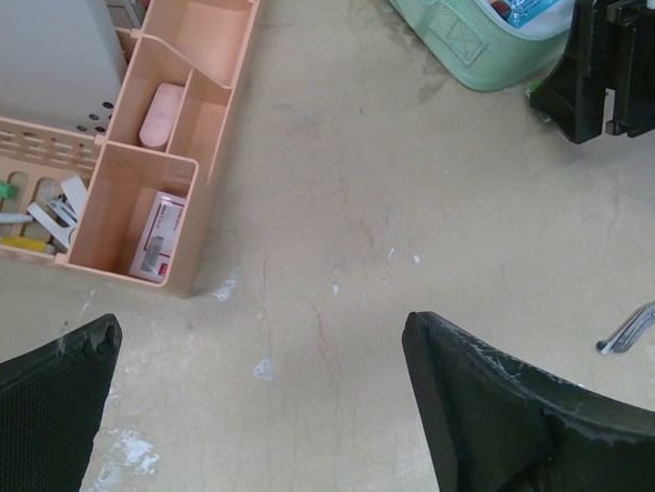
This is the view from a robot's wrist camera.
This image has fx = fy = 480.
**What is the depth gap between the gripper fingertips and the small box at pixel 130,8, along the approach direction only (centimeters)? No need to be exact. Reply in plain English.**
Along the tool axis, the small box at pixel 130,8 sits beyond the tool tip by 26 cm.

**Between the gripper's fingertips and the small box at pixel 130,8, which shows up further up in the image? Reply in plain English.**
The small box at pixel 130,8 is further up in the image.

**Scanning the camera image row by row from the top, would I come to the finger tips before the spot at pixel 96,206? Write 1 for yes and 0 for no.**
0.

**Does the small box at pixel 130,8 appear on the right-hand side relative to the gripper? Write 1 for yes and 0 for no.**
0

